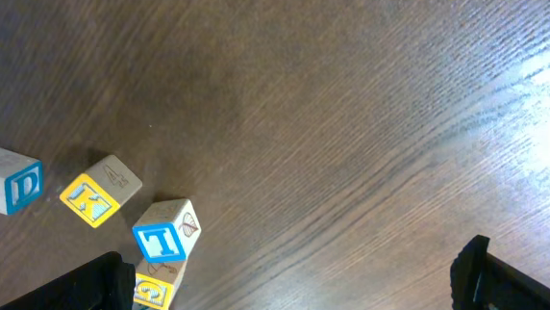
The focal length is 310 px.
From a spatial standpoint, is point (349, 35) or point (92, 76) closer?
point (349, 35)

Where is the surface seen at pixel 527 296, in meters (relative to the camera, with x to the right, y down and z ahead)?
(0.054, 0.030, 0.065)

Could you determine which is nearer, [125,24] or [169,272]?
[125,24]

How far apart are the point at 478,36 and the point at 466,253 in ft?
0.440

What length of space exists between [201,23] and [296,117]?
0.078 metres

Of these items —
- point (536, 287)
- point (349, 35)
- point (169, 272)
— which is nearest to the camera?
point (536, 287)

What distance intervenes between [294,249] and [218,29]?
0.161 metres

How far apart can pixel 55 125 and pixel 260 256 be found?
17.3 cm

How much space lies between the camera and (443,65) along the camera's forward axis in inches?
6.86

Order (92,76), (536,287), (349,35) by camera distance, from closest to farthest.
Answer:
1. (536,287)
2. (349,35)
3. (92,76)

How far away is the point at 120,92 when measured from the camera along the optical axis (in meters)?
0.201

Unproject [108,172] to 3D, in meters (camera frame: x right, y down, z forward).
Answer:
(-0.109, 0.012, 0.204)

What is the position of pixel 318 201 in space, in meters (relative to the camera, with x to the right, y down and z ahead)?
(0.030, 0.032, 0.216)

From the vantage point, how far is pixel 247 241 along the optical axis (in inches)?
9.28

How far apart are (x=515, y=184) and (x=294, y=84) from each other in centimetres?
15.5

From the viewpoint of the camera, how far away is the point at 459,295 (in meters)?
0.090

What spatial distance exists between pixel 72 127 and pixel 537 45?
0.287 meters

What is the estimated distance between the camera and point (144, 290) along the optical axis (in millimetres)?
225

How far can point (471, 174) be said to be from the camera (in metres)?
0.197

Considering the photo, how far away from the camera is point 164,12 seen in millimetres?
180

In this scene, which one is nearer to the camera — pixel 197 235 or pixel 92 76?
pixel 92 76

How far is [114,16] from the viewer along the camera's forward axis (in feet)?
0.601

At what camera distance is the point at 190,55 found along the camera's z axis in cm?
18.7
